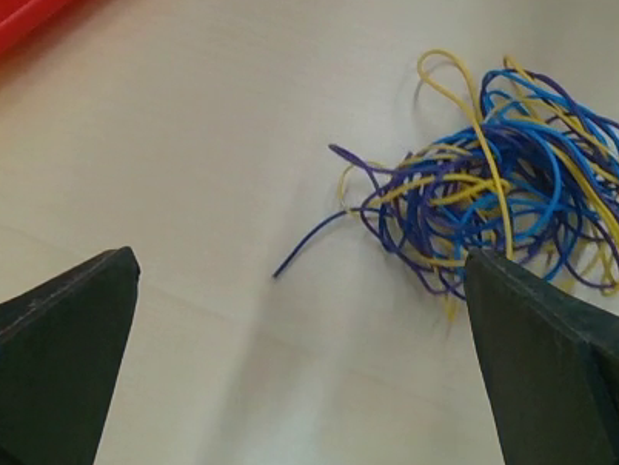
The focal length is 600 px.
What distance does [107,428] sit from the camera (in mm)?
267

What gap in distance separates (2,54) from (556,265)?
0.288 meters

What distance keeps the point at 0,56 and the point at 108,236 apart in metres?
0.115

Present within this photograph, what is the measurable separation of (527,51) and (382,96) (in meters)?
0.072

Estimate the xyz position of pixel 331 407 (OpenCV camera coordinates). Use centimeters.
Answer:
(1.0, 7.4, 26.0)

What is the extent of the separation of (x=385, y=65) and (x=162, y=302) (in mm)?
151

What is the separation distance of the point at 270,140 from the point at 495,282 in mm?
175

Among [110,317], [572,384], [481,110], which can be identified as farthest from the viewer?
[481,110]

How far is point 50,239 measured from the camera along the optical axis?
28.5cm

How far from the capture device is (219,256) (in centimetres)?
27.6

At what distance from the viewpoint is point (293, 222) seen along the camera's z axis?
275 mm

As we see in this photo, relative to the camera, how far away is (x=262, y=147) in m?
0.283

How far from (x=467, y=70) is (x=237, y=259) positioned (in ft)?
0.456

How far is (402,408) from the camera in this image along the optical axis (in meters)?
0.256

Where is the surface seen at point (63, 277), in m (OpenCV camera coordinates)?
(-0.049, 0.009, 0.123)

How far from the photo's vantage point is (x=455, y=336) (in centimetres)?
25.9

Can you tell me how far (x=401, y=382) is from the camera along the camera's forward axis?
0.847 ft

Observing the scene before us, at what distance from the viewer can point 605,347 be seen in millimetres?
83

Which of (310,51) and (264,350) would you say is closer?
(264,350)

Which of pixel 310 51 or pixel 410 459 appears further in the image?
pixel 310 51

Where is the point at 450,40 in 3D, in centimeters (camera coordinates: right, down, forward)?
(6.8, -9.2, 28.2)

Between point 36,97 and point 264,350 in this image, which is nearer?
point 264,350

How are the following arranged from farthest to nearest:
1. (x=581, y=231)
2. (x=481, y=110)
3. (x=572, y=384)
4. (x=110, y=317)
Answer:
(x=481, y=110) → (x=581, y=231) → (x=110, y=317) → (x=572, y=384)
